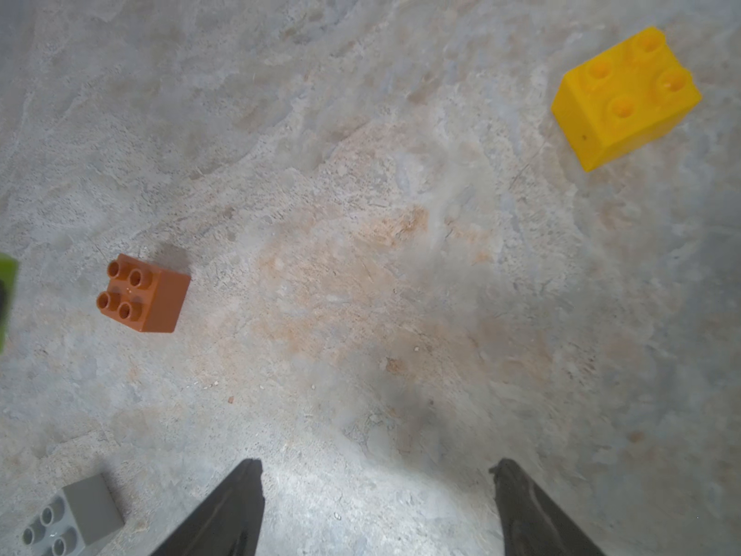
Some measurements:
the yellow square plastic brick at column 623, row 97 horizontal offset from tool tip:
8.6 centimetres right
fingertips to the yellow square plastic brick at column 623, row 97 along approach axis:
6.5 centimetres
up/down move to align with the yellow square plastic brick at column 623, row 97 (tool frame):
9.7 centimetres up
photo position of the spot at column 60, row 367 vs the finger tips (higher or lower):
higher
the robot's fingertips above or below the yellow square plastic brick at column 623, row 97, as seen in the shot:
below
